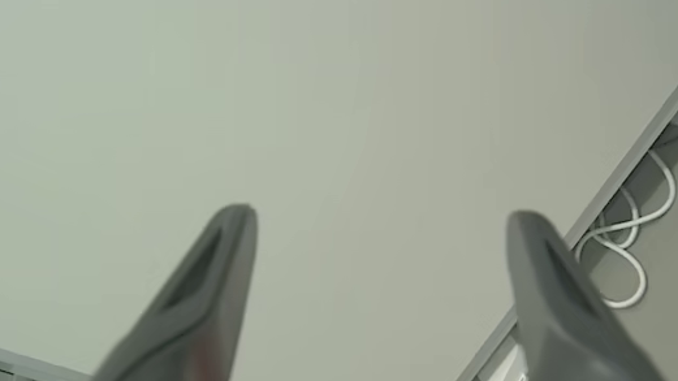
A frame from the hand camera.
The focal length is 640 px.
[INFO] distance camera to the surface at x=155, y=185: 78 centimeters.
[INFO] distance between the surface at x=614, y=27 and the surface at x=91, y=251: 68 centimeters.
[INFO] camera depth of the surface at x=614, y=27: 67 centimeters.
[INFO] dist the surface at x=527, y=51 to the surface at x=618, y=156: 19 centimeters.
